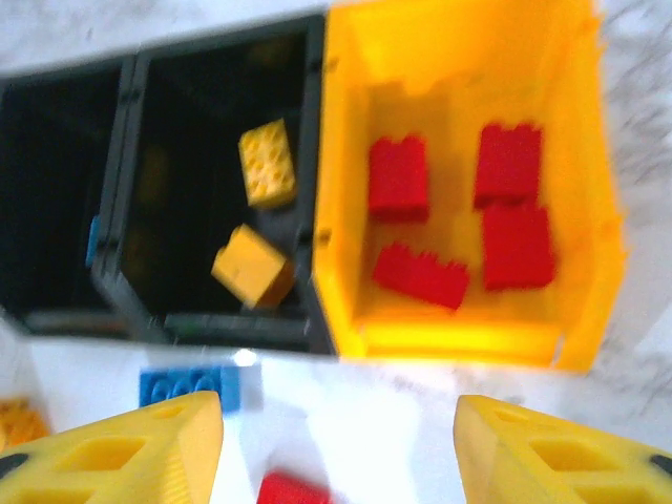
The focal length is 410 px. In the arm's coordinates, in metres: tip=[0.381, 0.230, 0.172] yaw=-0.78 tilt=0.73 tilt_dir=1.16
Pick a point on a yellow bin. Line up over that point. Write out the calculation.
Yellow bin: pixel (588, 210)
Where the gripper would land: (421, 381)
Offset right in the picture ~ 0.077 m
Offset up in the picture ~ 0.070 m
Picture right, in the arm's axes = (cos(yaw), sin(yaw)) = (cos(-0.78), sin(-0.78)) = (0.711, -0.703)
Picture up, in the arm's axes = (-sin(yaw), cos(yaw)) = (0.703, 0.711)
Move = offset right * picture right + offset up * picture up = 0.077 * (0.711, -0.703) + 0.070 * (0.703, 0.711) = (0.104, -0.004) m
Goal = tip + move = (0.381, 0.230) + (0.104, -0.004) = (0.485, 0.226) m
Length of the move = sqrt(0.104**2 + (-0.004)**2) = 0.104 m
Lined up before the move (within 0.02 m)? 0.104 >= 0.02, so no
